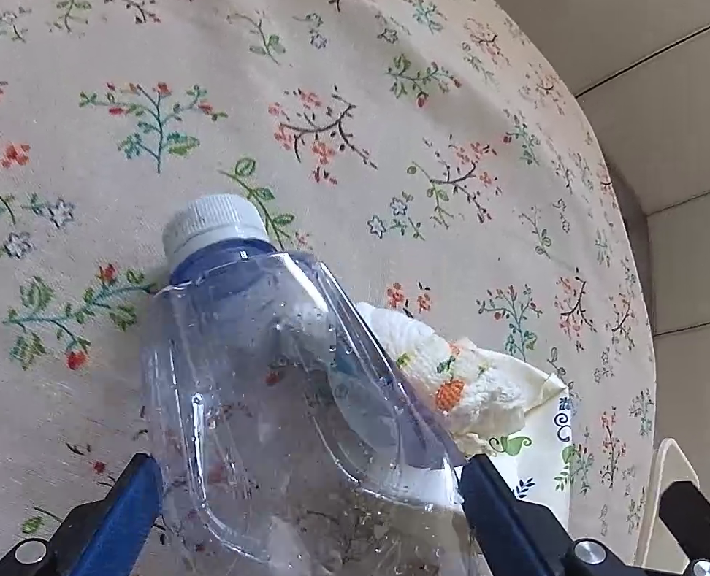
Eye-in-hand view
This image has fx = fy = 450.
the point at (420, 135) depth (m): 0.24
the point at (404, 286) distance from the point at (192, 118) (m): 0.11
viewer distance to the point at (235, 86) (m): 0.18
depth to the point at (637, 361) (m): 0.34
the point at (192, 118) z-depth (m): 0.16
